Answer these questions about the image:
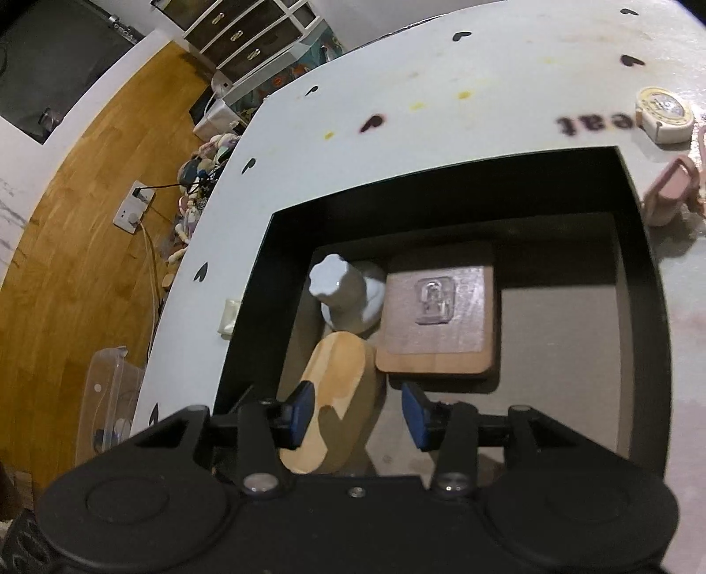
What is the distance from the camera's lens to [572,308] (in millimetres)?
141

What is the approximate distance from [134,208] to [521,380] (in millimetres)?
1095

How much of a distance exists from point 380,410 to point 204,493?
140 millimetres

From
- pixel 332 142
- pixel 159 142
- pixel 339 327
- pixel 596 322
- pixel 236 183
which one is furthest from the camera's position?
pixel 159 142

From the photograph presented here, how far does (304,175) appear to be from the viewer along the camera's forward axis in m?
0.33

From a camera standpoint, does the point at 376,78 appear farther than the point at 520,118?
Yes

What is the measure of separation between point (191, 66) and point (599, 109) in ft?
4.58

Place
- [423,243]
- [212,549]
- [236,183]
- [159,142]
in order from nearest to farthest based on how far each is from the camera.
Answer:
[212,549] < [423,243] < [236,183] < [159,142]

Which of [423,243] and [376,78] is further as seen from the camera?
[376,78]

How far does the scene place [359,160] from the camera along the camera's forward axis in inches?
11.23

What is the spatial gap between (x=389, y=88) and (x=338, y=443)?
36.2cm

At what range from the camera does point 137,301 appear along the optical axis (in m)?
0.85

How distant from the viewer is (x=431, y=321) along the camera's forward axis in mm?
166

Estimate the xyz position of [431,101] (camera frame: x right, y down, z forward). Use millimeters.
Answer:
(69, -198, 268)

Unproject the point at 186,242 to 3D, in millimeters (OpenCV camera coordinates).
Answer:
(-526, -193, 886)

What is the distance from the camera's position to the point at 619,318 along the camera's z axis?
12.4 cm

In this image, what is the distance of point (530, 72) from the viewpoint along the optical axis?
21.7cm

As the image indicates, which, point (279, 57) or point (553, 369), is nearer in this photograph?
point (553, 369)

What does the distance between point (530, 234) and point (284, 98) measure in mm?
515

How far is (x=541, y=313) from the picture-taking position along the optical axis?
15.1 centimetres

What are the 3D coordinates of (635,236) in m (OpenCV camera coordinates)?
(0.104, -0.026, 0.090)

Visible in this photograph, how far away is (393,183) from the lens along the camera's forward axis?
0.15 meters

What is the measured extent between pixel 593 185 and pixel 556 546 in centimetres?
14.3
